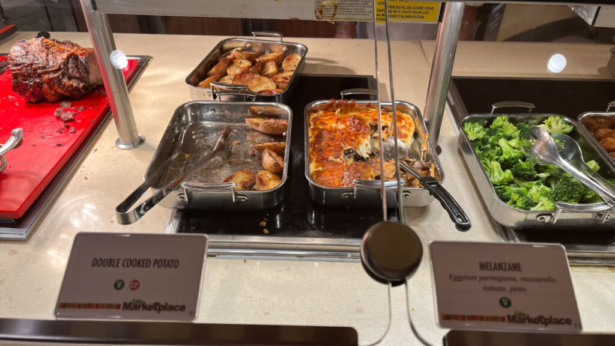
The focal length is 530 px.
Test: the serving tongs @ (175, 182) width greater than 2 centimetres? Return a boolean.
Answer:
true
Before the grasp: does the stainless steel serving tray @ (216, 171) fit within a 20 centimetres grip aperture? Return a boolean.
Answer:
false
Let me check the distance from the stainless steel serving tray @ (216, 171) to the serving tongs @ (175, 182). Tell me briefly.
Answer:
It comes to 13.3 centimetres.
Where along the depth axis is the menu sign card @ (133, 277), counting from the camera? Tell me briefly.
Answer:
It's 62.4 centimetres away.
